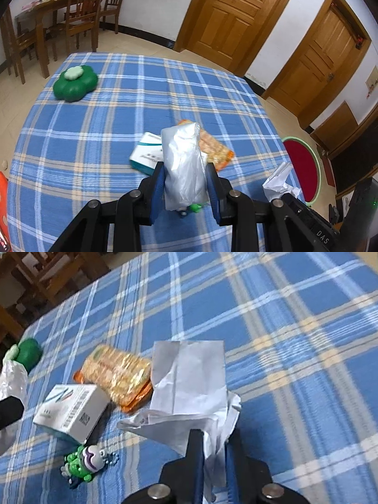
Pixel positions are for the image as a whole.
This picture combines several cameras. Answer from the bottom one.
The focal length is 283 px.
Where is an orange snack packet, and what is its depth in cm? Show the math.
Position in the image: (117, 375)
Opposite edges: (107, 393), (134, 353)
Size in the image = √((134 - 107)² + (393 - 353)²) = 48 px
Real size ≈ 4.1 cm
Distance from the camera = focal length × real size / size in the image = 283 × 4.1 / 48 = 24.2 cm
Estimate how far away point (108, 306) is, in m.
0.372
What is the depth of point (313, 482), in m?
0.132
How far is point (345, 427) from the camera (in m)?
0.142
